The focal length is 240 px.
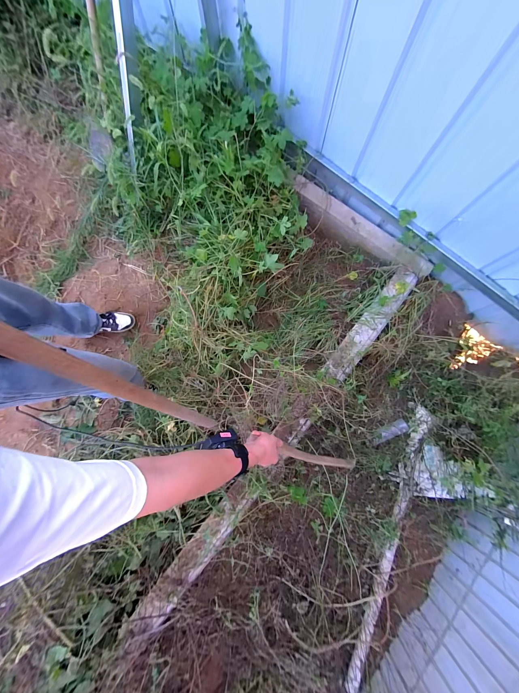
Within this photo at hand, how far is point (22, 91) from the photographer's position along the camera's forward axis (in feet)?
4.254

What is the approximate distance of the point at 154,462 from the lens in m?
0.358

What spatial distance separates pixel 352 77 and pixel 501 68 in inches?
23.43

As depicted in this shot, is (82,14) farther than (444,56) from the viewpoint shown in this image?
Yes

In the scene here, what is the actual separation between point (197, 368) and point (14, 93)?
182.5cm

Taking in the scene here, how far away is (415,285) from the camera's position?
3.494 feet

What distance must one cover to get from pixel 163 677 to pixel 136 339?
1182 mm

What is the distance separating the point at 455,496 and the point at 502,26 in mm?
1399

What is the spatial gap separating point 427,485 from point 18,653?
1425mm

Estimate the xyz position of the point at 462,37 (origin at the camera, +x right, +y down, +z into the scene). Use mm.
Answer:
(560, -850, 663)

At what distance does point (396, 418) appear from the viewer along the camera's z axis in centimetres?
111.6

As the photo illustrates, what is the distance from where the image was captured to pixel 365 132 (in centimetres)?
107.5

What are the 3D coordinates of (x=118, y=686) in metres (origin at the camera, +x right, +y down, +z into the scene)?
(-0.435, 1.046, 0.743)

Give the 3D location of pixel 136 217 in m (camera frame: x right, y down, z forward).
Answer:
(-0.591, -0.618, 1.155)

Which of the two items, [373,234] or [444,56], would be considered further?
[373,234]

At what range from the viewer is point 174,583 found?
0.819 metres

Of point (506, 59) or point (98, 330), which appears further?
point (98, 330)

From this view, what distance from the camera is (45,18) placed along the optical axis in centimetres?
116.2

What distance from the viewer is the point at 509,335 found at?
100.9 centimetres

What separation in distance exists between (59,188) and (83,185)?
15.0cm

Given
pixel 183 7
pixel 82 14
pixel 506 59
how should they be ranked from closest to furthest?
pixel 506 59 < pixel 183 7 < pixel 82 14

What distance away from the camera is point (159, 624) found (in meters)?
0.806

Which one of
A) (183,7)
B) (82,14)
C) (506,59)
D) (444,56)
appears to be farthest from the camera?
(82,14)
